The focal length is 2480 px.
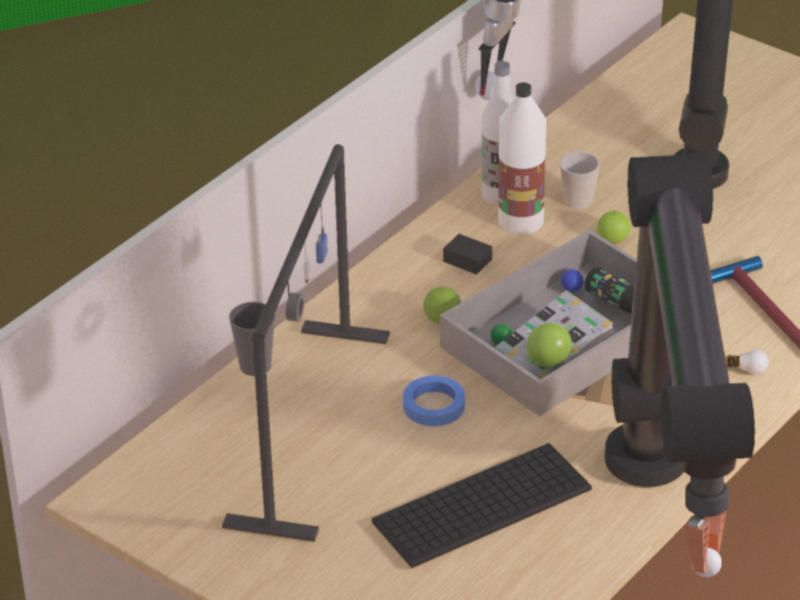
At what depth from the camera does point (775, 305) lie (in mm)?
4566

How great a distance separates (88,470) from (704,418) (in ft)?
4.324

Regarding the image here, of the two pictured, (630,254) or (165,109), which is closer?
(630,254)

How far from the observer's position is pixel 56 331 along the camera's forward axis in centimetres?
414.2

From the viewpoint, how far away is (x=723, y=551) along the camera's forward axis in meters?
4.953

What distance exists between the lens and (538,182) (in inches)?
186.14

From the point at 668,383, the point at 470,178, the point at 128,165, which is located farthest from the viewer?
the point at 128,165

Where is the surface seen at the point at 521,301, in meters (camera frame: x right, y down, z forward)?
(0.226, 0.003, 4.615)

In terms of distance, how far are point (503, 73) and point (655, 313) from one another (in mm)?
874

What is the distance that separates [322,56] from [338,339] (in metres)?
1.981

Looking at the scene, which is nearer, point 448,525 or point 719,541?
point 719,541

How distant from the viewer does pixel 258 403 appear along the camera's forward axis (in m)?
3.971

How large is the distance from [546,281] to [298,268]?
46.6 centimetres

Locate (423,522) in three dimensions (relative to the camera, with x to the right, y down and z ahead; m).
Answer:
(0.039, 0.371, 4.140)

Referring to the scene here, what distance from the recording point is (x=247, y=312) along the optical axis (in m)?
4.019

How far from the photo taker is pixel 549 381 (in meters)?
4.338

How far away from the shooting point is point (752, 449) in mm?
3515
